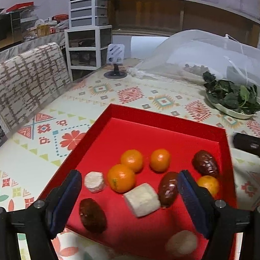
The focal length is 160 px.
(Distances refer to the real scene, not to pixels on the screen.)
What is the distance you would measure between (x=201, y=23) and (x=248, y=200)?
156.0cm

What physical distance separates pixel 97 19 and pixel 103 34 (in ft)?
0.552

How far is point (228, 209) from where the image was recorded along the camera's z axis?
6.2cm

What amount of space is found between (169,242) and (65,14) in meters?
2.047

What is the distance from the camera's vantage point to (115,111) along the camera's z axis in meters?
0.311

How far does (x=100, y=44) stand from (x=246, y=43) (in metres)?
1.436

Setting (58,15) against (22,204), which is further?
(58,15)

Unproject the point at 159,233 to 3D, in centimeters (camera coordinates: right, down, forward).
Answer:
(3.5, 12.3, 15.2)

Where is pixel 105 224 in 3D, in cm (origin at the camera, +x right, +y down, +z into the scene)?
(-2.8, 10.7, 15.2)

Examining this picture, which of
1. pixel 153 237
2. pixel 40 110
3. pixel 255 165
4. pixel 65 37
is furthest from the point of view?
pixel 65 37

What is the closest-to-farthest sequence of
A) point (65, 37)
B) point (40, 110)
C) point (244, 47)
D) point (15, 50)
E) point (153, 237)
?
point (153, 237) < point (40, 110) < point (244, 47) < point (15, 50) < point (65, 37)

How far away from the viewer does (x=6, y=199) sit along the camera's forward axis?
0.542 ft

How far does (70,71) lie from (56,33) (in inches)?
18.05

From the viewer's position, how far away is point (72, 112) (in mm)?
341

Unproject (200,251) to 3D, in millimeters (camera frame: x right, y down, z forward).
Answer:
(84, 144, 129)

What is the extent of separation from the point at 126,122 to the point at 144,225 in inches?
7.84

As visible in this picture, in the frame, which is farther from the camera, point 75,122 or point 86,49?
point 86,49

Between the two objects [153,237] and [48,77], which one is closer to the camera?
[153,237]

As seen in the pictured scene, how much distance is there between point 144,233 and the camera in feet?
0.500

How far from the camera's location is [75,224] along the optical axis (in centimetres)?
15.6

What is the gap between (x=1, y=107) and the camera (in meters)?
0.386

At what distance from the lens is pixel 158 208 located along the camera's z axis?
16.4cm

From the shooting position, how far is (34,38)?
3.296 ft
